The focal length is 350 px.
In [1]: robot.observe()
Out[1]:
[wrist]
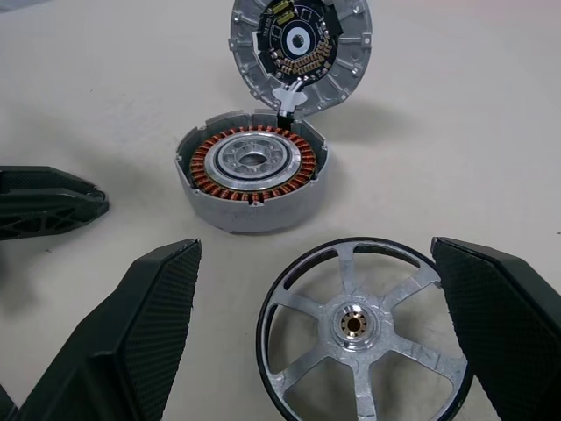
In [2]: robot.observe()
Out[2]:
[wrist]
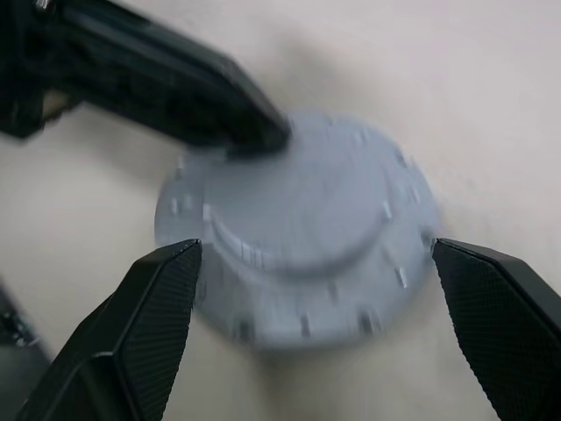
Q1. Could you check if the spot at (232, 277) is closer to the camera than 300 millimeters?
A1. yep

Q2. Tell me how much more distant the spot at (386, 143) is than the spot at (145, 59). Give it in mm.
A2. 34

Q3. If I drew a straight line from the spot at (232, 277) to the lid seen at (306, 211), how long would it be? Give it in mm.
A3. 31

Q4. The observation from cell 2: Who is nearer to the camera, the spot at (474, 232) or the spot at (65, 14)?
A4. spot at (65, 14)

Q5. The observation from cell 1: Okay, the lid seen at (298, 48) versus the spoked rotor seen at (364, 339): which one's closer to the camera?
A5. spoked rotor

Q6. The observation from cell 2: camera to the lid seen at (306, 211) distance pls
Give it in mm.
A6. 112

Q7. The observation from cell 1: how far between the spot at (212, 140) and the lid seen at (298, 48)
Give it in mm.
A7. 81

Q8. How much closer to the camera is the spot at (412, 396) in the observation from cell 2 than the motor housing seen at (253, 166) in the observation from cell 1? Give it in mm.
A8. 104

